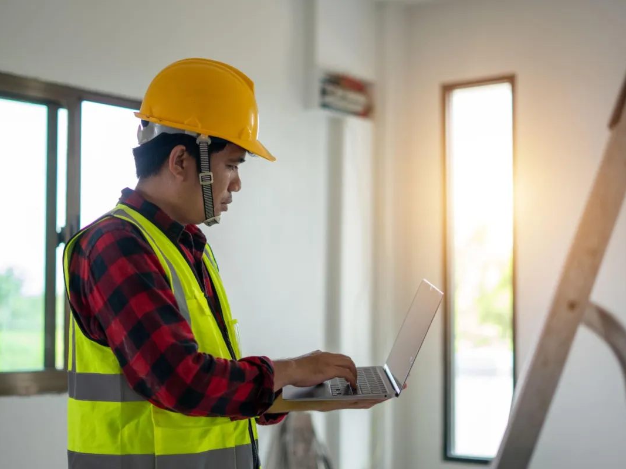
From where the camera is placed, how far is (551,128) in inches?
143

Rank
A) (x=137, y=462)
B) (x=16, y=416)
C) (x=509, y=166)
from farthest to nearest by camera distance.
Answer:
1. (x=509, y=166)
2. (x=16, y=416)
3. (x=137, y=462)

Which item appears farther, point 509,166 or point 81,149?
point 509,166

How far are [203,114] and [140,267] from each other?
375 millimetres

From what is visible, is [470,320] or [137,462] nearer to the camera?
[137,462]

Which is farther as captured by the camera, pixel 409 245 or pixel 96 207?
pixel 409 245

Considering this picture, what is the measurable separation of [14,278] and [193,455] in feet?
4.45

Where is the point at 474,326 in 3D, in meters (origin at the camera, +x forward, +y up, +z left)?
(3.89, -0.53, -0.93)

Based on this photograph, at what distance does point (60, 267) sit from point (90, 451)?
4.34 feet

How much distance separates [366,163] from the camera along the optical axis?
12.9 feet

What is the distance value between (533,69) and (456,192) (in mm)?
804

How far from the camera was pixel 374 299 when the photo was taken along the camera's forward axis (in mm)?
3981

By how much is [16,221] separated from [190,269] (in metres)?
1.26

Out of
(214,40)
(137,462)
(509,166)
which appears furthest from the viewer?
(509,166)

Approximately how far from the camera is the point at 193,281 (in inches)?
49.7

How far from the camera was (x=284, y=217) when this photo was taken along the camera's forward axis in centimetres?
333

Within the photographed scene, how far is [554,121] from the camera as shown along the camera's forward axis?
3.62 metres

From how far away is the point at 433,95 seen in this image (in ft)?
13.3

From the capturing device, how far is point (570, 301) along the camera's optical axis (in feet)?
6.37

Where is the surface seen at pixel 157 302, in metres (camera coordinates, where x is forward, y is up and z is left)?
(1.08, -0.11, 0.25)

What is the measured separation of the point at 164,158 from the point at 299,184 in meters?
2.15

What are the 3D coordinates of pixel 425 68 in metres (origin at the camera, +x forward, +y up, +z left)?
(4.09, 1.01, -0.68)

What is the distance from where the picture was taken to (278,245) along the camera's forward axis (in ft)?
10.8
